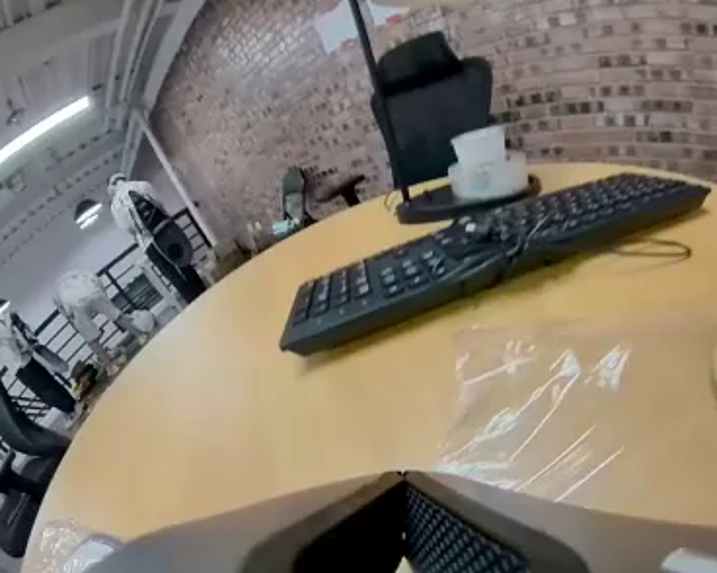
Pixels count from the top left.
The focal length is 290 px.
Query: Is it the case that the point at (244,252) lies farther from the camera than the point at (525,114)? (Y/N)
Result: Y.
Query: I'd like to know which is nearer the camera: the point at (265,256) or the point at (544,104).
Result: point at (265,256)
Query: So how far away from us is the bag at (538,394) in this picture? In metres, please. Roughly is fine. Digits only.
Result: 0.14
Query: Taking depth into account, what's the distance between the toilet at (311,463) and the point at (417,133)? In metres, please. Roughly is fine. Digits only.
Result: No toilet in view.
